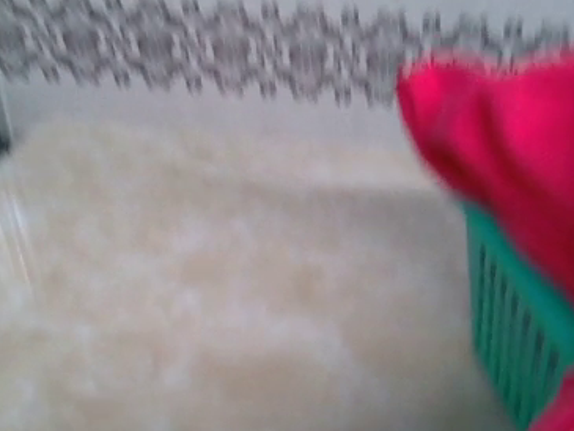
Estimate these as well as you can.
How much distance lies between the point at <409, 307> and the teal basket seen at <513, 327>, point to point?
100 millimetres
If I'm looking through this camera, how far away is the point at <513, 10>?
460 millimetres
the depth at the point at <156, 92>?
517 millimetres
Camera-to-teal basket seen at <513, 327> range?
255 millimetres
